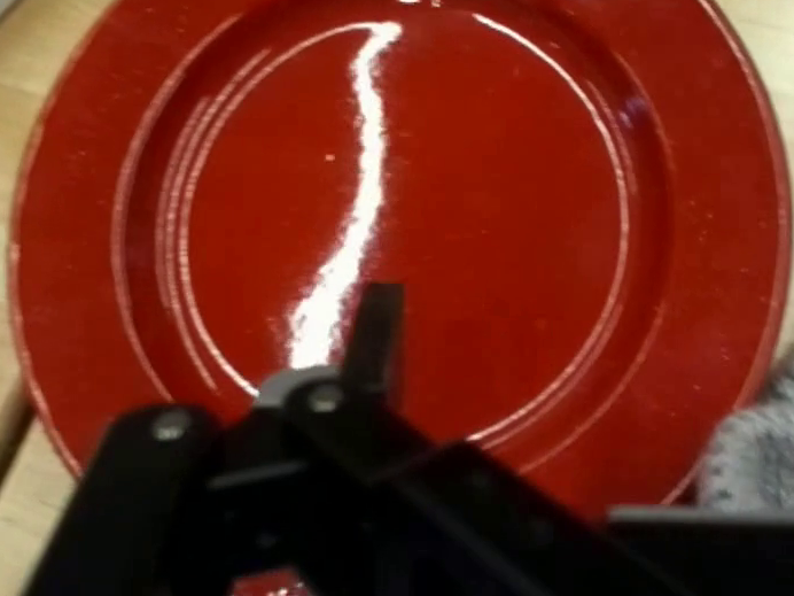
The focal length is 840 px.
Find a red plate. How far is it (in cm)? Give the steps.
Location: (413, 88)
Edges: (30, 148), (788, 214)
Apparent size = √((788 - 30)² + (214 - 148)²) = 761 px
Real size ≈ 25.8 cm
Distance = focal length · real size / apparent size = 840 · 25.8 / 761 = 28.5 cm
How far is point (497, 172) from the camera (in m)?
0.30
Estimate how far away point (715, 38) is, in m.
0.28
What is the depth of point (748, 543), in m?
0.09
